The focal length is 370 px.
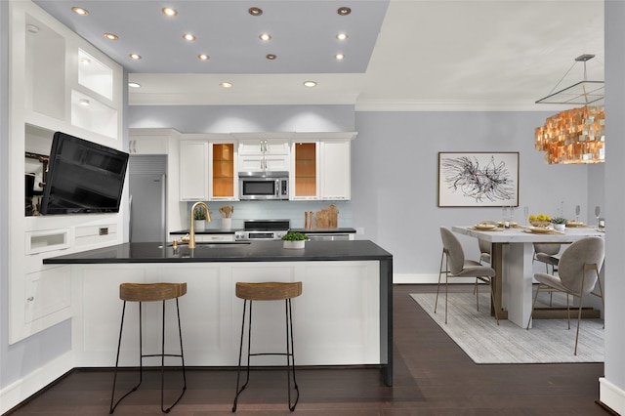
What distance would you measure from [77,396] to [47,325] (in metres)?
0.54

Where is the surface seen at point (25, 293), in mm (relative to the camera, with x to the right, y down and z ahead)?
(-1904, 568, 2490)

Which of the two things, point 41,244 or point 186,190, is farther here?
point 186,190

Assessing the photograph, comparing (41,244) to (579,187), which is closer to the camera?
(41,244)

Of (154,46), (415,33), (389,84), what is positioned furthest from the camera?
(389,84)

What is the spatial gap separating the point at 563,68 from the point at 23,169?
570 cm

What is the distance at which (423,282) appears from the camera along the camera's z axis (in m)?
6.07

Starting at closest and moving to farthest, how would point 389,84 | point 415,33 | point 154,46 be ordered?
1. point 154,46
2. point 415,33
3. point 389,84

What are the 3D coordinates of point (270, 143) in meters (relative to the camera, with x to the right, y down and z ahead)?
(-0.62, -0.94, 5.45)

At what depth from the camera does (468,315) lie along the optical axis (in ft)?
14.2

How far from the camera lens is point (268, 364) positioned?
9.70 feet

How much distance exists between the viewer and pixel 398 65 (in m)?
4.54

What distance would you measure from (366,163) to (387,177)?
401 mm

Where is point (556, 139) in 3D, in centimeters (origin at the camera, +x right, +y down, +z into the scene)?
(278, -79, 428)

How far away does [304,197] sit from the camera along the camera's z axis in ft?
18.1

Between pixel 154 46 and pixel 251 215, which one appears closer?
pixel 154 46

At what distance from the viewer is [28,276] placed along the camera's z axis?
2.52 meters

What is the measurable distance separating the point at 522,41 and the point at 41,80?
4.42 meters

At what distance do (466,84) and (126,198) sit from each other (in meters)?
4.57

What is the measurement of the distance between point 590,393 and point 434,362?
104 centimetres

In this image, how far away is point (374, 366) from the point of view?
2.98 metres

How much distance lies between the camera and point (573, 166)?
6.12 meters

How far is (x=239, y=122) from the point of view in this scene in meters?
5.56
